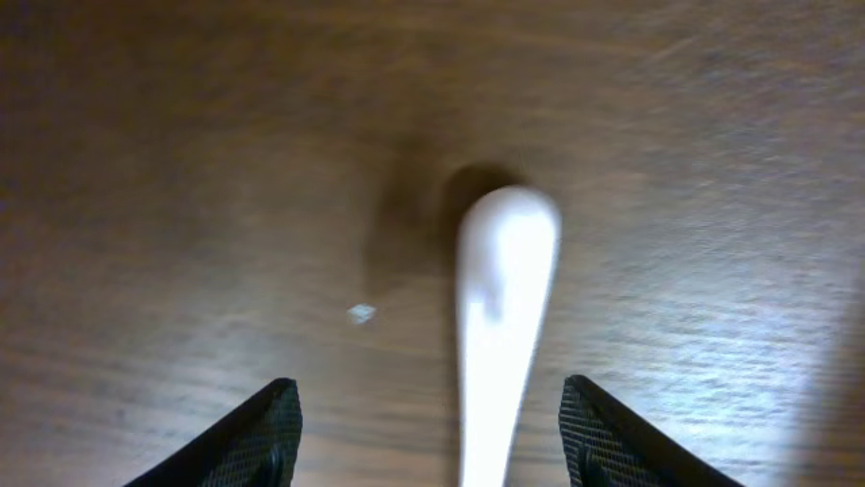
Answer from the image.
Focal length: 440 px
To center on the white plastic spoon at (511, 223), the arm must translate right.
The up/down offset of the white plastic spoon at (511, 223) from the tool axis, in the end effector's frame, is 32 mm up.
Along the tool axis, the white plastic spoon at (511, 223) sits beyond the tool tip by 23 mm.
